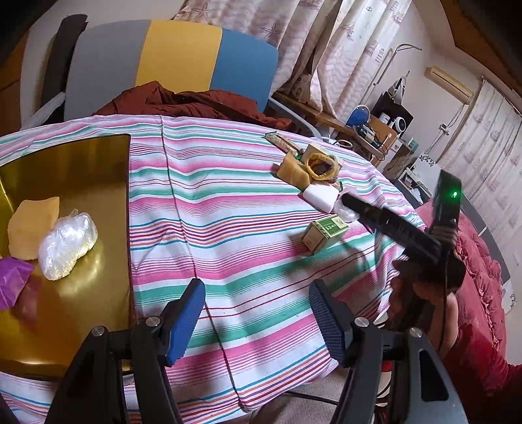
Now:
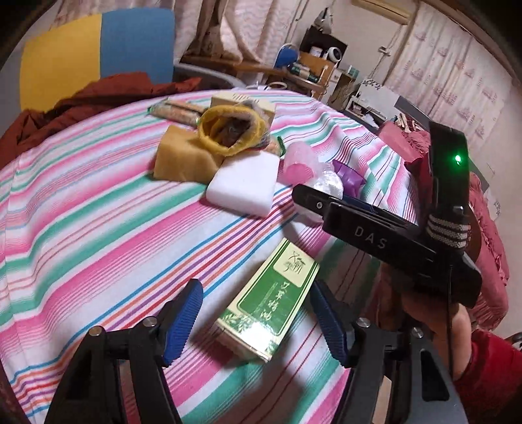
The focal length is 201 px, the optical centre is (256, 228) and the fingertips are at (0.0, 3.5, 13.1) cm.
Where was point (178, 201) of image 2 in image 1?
[288, 191]
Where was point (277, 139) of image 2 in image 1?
[339, 182]
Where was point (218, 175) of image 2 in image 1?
[309, 187]
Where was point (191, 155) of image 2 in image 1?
[299, 172]
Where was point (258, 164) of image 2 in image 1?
[328, 190]
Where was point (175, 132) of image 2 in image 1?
[292, 158]
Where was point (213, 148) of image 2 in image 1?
[311, 173]
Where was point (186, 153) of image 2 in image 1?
[297, 170]
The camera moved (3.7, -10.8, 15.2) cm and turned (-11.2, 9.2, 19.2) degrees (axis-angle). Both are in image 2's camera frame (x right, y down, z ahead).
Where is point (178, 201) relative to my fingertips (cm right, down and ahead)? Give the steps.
Same point in image 1: (288, 191)
Lens distortion: too large to triangulate
Depth ≈ 16.7 cm
Right of the camera ≈ -6.9 cm
Down from the camera ≈ -2.3 cm
From the fingertips = (right, down, depth) - fingertips = (-6.9, -2.3, 16.7) - (0.0, 3.5, 13.1) = (-6.9, -5.8, 3.6) cm
Between the fingers? no
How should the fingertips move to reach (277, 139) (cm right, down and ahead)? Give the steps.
Same point in image 1: (339, 182)
Lens distortion: too large to triangulate
Depth ≈ 27.6 cm
Right of the camera ≈ 3.1 cm
Down from the camera ≈ -13.1 cm
From the fingertips = (right, down, depth) - fingertips = (3.1, -13.1, 27.6) - (0.0, 3.5, 13.1) = (3.1, -16.6, 14.5) cm
Between the fingers? no
